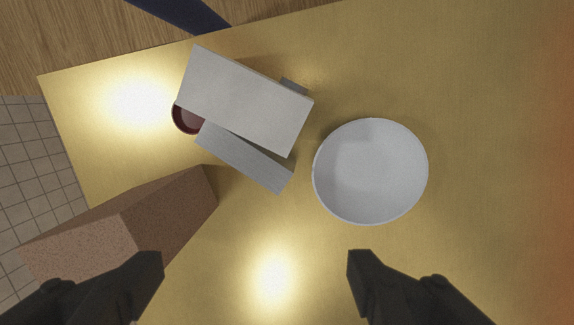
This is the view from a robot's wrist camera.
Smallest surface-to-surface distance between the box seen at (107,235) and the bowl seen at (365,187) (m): 0.151
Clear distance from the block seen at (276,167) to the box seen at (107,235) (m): 0.050
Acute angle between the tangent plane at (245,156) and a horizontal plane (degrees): 0
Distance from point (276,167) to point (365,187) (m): 0.137
